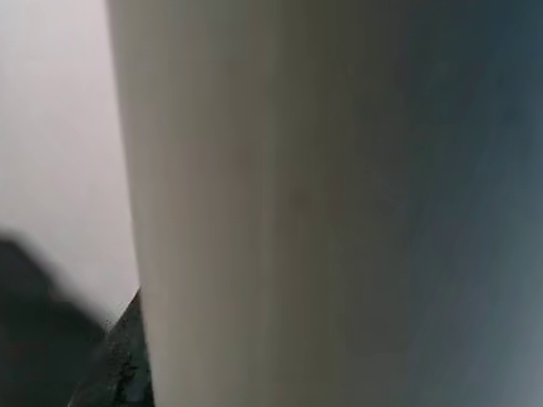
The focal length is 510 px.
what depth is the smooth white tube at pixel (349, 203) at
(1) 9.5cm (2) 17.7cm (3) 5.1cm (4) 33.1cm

3

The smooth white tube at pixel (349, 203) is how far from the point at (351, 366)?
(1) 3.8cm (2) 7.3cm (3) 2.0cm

3

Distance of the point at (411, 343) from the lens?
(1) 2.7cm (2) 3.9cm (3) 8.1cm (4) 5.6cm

4

